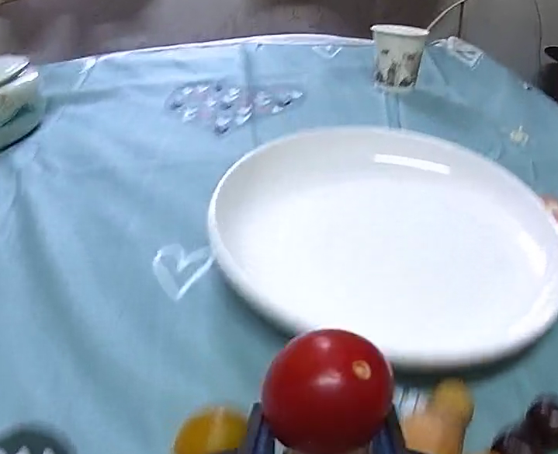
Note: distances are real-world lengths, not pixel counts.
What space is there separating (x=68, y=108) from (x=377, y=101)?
0.380 meters

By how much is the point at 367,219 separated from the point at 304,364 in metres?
0.270

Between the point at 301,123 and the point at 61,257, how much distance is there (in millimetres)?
287

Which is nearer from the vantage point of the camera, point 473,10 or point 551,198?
point 551,198

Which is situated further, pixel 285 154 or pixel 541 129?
pixel 541 129

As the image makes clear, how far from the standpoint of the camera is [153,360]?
0.261 m

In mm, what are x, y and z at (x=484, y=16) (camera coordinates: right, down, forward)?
(565, -622, 1186)

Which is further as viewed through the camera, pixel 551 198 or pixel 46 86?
pixel 46 86

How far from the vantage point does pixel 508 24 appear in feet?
3.942

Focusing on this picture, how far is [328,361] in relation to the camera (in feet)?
0.324

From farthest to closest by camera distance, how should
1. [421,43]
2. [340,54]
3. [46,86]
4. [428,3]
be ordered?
[428,3], [340,54], [46,86], [421,43]

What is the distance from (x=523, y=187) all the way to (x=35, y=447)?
392 mm

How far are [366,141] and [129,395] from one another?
29.0 cm

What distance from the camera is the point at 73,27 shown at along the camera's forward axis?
41.79 inches

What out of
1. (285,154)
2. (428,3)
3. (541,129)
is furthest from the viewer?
(428,3)

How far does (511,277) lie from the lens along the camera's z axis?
12.27 inches

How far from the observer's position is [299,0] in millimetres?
1132

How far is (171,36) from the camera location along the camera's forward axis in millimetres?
1133

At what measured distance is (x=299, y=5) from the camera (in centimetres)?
114.1

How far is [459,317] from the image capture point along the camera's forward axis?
11.15 inches

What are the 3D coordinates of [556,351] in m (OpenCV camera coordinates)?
(0.180, 0.077, 0.264)

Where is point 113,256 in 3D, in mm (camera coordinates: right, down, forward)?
(-120, 18, 333)
